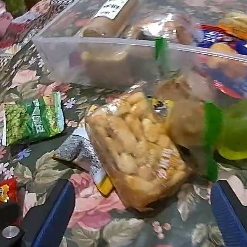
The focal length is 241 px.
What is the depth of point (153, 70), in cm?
21.9
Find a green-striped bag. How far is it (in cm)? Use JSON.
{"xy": [210, 128], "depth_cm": 14.3}
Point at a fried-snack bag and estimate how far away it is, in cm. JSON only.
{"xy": [141, 147], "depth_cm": 16.0}
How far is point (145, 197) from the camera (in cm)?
15.3
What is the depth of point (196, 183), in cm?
18.2
